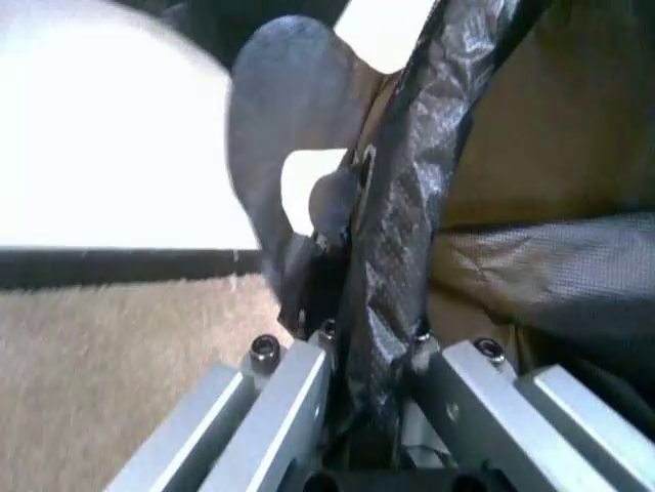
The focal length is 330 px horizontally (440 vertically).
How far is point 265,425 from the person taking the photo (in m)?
0.07

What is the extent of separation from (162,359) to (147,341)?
0.091ft

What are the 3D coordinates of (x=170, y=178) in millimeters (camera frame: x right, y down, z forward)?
(-195, -66, 420)

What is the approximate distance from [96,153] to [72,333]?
0.18 m

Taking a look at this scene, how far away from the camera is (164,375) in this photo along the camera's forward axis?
1.513 feet

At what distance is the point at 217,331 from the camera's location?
1.822ft

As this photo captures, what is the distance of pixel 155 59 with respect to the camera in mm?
324

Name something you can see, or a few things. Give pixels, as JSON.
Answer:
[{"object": "black film", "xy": [394, 236]}]

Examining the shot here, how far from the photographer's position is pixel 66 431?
0.36 metres

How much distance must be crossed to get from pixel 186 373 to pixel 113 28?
1.122ft

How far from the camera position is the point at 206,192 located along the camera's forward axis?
470mm

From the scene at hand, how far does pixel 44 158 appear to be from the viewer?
326 millimetres

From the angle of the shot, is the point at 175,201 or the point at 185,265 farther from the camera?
the point at 185,265

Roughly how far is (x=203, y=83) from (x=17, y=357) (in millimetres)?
308

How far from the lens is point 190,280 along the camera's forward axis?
0.57 meters

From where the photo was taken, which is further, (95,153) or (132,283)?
(132,283)

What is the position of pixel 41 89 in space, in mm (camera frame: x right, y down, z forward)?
(-249, -105, 290)

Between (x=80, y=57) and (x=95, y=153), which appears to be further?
(x=95, y=153)
